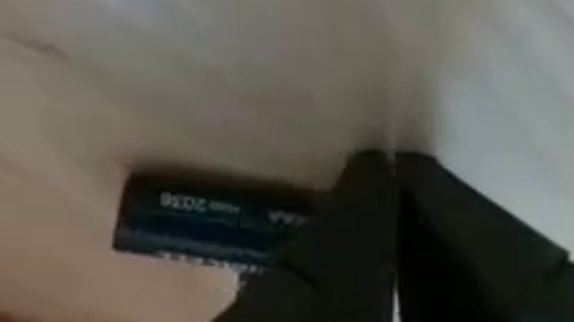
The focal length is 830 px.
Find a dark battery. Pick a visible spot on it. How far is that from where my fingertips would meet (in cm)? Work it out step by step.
Where the fingertips would meet: at (398, 180), depth ≈ 10.9 cm
Dark battery: at (215, 218), depth ≈ 10.6 cm
Ahead = object depth - fingertip depth = 10.6 - 10.9 = -0.3 cm
Right of the fingertips ≈ -2.4 cm
Down from the fingertips ≈ 0.4 cm
Straight-line distance = sqrt(ahead^2 + right^2 + down^2) = sqrt((-0.3)^2 + (-2.4)^2 + 0.4^2) = 2.5 cm
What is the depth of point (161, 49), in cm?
8.8
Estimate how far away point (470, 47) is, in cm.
8.7
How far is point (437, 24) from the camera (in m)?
0.085
